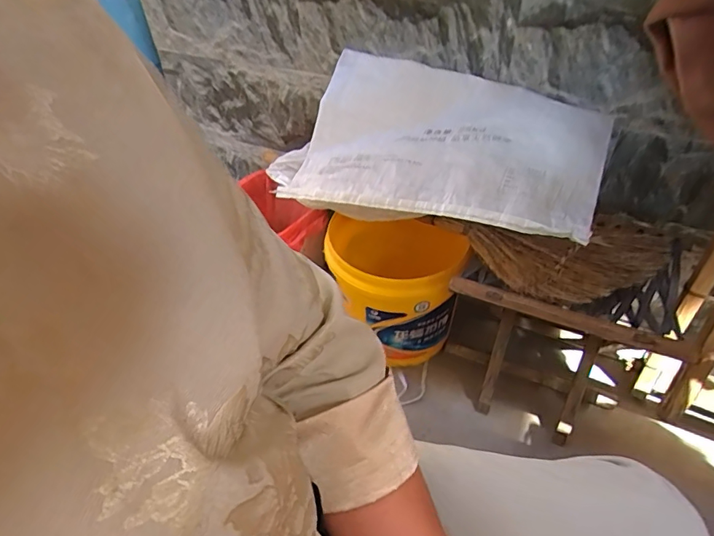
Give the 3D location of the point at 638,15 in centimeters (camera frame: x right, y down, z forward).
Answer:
(41.8, -37.5, 70.8)

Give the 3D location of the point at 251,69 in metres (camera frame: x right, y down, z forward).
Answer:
(-0.231, -0.435, 1.044)

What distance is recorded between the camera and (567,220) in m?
0.641

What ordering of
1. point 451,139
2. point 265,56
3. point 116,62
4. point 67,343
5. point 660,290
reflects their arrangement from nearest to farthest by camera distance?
1. point 67,343
2. point 116,62
3. point 660,290
4. point 451,139
5. point 265,56

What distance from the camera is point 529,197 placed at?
646 millimetres

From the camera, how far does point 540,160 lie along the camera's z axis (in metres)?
0.689

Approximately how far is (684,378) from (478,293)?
324mm

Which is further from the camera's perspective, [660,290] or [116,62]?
[660,290]

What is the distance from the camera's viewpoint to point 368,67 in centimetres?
90.5

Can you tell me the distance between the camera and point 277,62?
1004 mm

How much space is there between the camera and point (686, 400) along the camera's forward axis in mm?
699

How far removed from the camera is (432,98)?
0.878 meters

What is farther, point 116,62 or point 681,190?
point 681,190

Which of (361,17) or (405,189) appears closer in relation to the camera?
(405,189)

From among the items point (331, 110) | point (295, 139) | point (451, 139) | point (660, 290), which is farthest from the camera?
point (295, 139)

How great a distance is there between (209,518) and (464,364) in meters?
0.858

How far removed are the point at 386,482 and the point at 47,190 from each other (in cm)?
24.1

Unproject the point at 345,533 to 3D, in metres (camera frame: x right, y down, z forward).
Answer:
(-0.007, 0.161, 0.289)

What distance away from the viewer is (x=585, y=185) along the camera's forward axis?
2.250 ft

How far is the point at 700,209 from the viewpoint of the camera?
820mm

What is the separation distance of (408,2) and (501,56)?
0.183 meters

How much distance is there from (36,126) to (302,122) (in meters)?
0.978

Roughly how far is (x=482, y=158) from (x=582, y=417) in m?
0.518
